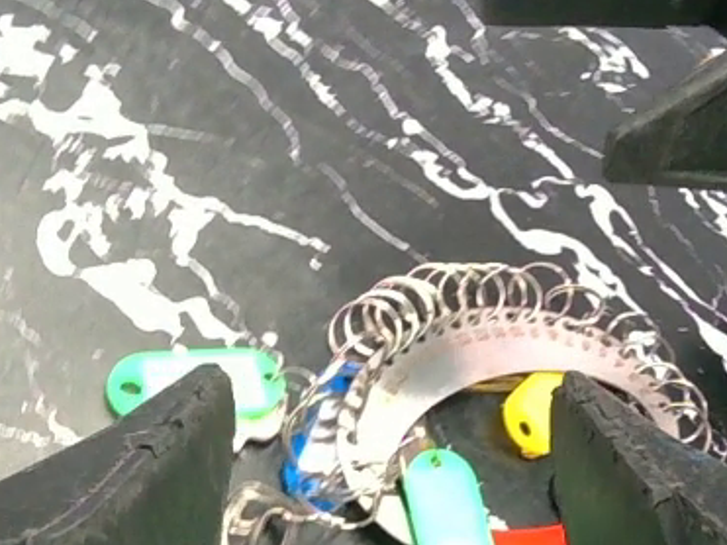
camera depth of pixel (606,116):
406mm
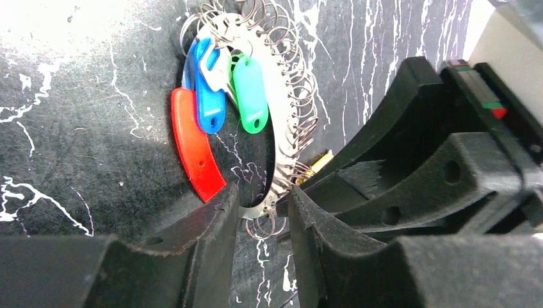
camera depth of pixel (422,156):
141mm
